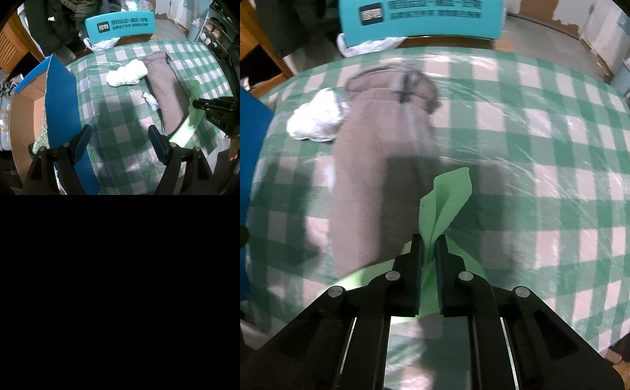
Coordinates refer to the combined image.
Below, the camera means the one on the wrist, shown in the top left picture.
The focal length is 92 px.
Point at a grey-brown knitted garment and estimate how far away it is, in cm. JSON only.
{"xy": [163, 93], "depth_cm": 17.3}
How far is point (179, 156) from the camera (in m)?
0.051
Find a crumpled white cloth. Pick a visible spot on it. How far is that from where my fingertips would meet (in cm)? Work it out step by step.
Where the fingertips would meet: at (119, 125), depth ≈ 13.1 cm
Crumpled white cloth: at (127, 73), depth ≈ 18.7 cm
Forward = object depth − fingertip depth = 18.7 − 13.1 = 5.6 cm
Right of the fingertips ≈ 1.7 cm
Down from the fingertips ≈ -9.2 cm
Total distance = √(forward² + right² + down²) = √(5.6² + 1.7² + (-9.2)²) = 10.9 cm
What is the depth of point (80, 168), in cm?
11.8
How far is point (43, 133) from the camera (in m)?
0.145
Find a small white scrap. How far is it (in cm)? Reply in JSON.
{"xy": [150, 101], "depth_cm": 19.9}
